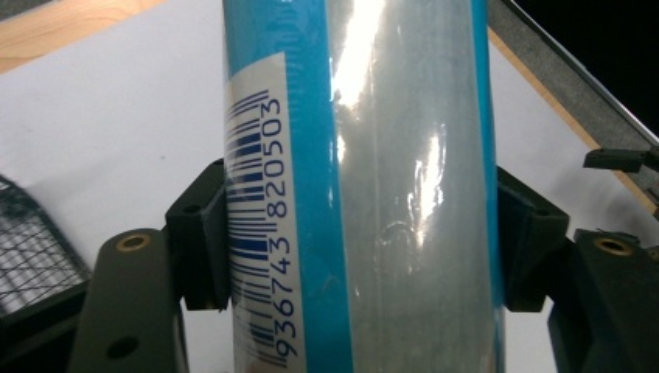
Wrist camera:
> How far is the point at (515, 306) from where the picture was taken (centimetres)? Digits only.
8.3
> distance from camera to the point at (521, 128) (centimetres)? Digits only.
35.4
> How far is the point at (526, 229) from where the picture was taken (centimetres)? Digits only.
7.6
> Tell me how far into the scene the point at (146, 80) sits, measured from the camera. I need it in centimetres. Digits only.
28.8
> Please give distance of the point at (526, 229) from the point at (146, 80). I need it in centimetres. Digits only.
30.9
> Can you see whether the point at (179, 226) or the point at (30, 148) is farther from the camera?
point at (30, 148)
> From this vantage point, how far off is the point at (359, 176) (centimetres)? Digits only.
6.6
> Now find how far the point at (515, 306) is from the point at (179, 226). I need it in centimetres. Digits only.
8.3
